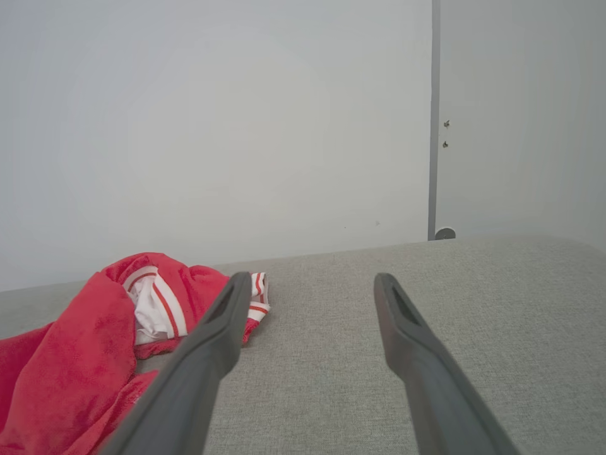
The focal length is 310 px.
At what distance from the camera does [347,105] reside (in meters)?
0.57

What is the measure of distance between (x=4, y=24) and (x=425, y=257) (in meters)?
0.78

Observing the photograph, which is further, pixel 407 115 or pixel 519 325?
pixel 407 115

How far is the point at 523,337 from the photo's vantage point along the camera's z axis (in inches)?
9.59

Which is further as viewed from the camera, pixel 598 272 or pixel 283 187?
pixel 283 187

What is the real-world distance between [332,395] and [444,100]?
0.58 metres

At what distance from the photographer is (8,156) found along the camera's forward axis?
0.60 meters

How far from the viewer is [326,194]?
0.63 meters

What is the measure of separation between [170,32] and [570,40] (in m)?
0.70

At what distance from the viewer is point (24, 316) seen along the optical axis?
16.27 inches

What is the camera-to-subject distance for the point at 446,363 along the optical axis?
0.07m

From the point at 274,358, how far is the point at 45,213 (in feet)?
2.19

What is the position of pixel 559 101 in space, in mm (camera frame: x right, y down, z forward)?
(488, -240, 582)

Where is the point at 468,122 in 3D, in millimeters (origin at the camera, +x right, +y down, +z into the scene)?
(322, -205, 608)

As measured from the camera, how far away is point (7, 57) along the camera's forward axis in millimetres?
547

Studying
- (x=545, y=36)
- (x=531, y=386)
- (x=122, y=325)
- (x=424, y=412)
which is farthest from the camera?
(x=545, y=36)

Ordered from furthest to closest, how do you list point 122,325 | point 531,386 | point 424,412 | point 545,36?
1. point 545,36
2. point 122,325
3. point 531,386
4. point 424,412

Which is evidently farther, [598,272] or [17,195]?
[17,195]

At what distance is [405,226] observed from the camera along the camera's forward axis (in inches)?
25.25

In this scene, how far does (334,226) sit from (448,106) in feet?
1.03

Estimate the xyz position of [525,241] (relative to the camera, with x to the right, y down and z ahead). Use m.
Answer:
(0.295, 0.018, 0.400)

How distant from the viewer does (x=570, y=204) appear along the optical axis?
0.65 metres

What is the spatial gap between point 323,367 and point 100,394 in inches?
6.67
